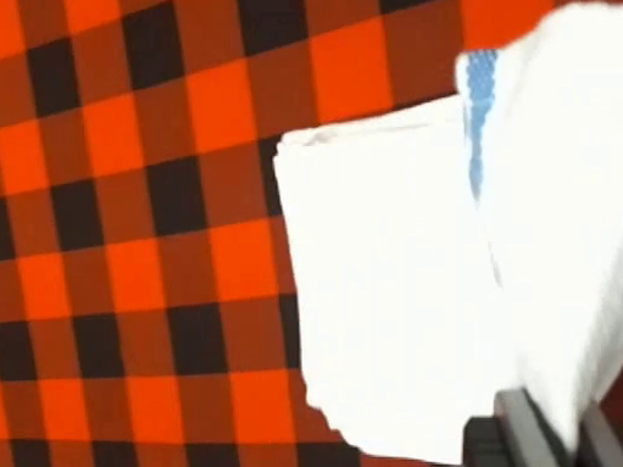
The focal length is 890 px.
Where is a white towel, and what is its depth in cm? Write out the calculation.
Position in the image: (515, 212)
Opposite edges: (500, 50), (545, 416)
Apparent span = sqrt((545 - 500)**2 + (416 - 50)**2) = 369 px
True span ~ 7.1 cm
Distance from the camera = focal length * true span / apparent span = 890 * 7.1 / 369 = 17.1 cm
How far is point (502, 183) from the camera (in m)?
0.17
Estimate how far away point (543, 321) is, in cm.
16.4
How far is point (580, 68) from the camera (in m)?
0.16
